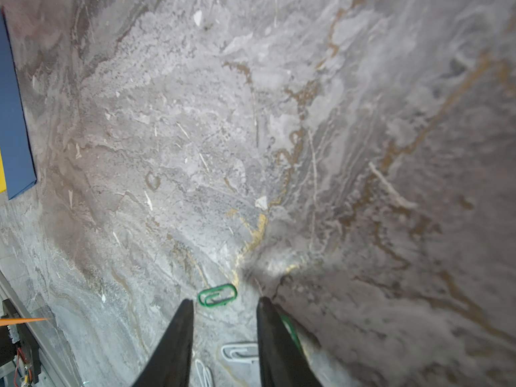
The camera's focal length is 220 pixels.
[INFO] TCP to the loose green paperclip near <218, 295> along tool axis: 0.020 m
